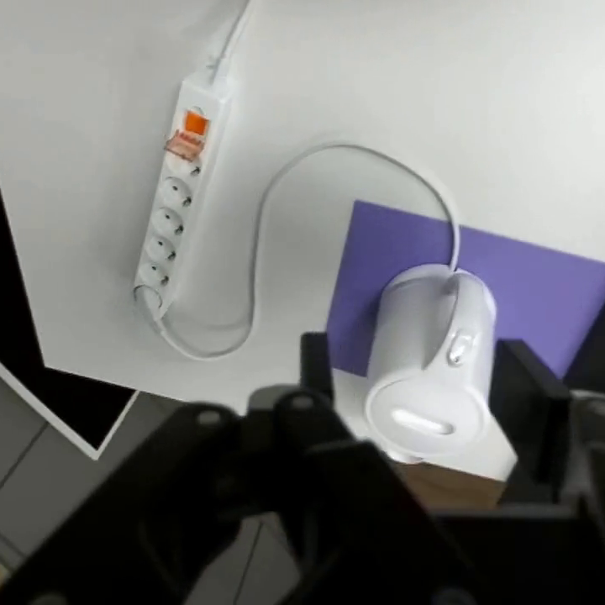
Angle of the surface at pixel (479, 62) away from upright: 90 deg
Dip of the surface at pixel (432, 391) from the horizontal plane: 3 deg
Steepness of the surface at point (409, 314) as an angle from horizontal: 90 deg
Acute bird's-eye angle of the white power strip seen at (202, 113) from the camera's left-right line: 69 deg
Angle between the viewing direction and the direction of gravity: 40 deg
